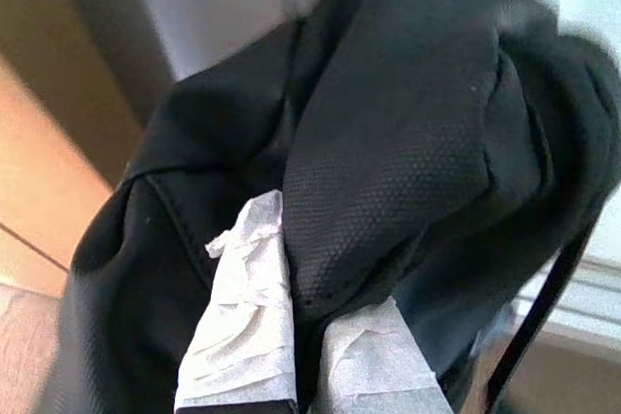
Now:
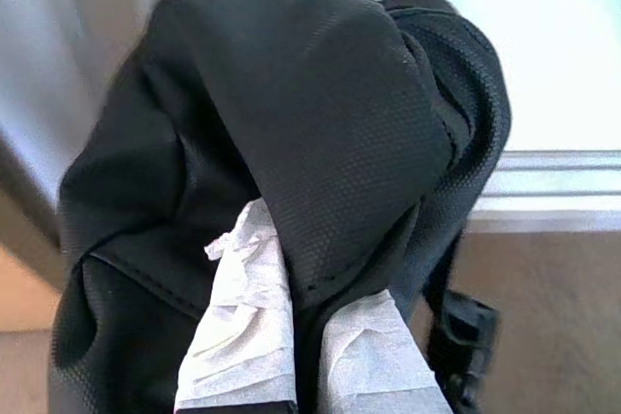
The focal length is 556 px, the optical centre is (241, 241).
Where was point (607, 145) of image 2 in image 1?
out of view
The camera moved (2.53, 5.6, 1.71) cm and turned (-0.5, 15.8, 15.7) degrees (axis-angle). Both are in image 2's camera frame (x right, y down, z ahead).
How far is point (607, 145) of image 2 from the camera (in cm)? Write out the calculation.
Same point in image 1: out of view, so can't triangulate
Estimated depth ≈ 74.6 cm
